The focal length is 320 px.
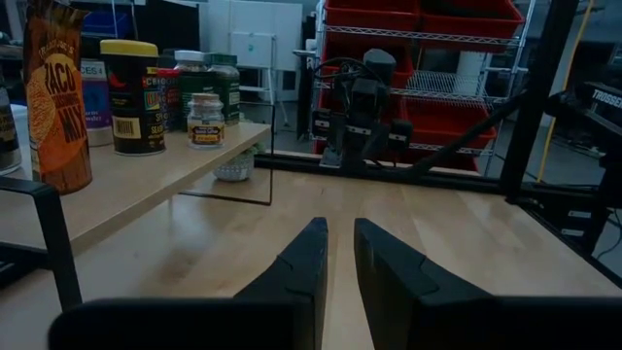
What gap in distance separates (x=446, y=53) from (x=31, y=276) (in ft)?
8.456

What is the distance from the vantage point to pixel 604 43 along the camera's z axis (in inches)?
169.44

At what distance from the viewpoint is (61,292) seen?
16.5cm

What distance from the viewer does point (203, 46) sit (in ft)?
16.570

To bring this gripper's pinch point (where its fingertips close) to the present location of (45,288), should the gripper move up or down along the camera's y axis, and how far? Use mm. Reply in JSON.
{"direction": "down", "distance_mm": 100}

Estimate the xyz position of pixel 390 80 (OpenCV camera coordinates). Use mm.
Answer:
(147, -186, 598)

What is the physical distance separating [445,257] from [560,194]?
454mm

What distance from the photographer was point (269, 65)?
5.111m

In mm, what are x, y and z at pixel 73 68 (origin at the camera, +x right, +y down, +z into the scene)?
(-171, -78, 222)

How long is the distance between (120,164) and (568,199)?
0.868m

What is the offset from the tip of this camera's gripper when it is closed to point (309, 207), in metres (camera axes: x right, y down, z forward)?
(-0.017, 0.035, 0.471)

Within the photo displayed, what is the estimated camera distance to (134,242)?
0.430 meters

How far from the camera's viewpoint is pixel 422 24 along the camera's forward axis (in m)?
1.848

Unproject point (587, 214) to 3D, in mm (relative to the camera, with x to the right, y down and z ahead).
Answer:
(627, 83, 711)

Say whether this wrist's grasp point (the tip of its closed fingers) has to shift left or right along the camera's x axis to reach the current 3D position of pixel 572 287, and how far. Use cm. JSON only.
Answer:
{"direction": "right", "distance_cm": 33.2}

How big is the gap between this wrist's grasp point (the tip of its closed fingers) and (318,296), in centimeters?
4.5

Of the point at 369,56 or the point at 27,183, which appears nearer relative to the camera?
the point at 27,183

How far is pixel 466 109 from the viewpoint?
214.3 centimetres

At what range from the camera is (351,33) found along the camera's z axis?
1.897 meters

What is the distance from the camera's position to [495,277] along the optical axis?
1.362 ft

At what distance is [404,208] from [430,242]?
12.4cm

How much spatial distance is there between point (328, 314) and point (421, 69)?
2.285m

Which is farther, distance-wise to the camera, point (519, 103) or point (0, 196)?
point (519, 103)

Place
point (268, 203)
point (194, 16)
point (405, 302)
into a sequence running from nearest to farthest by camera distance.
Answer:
point (405, 302), point (268, 203), point (194, 16)

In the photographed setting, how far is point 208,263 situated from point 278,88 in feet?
16.907

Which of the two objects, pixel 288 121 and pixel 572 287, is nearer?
pixel 572 287

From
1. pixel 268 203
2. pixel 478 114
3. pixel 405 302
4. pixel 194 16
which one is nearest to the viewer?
pixel 405 302
